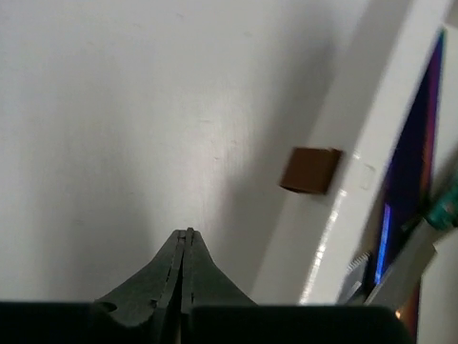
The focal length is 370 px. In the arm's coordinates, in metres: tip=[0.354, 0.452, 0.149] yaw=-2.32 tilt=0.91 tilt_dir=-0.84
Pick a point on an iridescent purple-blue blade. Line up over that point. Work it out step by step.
Iridescent purple-blue blade: at (419, 145)
Going straight down, the gripper lands at: (175, 223)
Offset right in the image ≈ 0.129 m
Offset up in the image ≈ 0.046 m
Image right, in the arm's axes = (cos(yaw), sin(yaw)) = (cos(-2.32), sin(-2.32)) = (-0.681, -0.732)
Image up, in the arm's axes = (-sin(yaw), cos(yaw)) = (0.732, -0.681)
Move = offset right × image right + offset up × image up = 0.129 × (-0.681, -0.732) + 0.046 × (0.732, -0.681) = (-0.054, -0.126) m
Target = tip + move = (0.354, 0.452) + (-0.054, -0.126) = (0.300, 0.326) m
Distance to move = √((-0.054)² + (-0.126)²) = 0.137 m
Lined up before moving (within 0.02 m)? 0.137 ≥ 0.02, so no
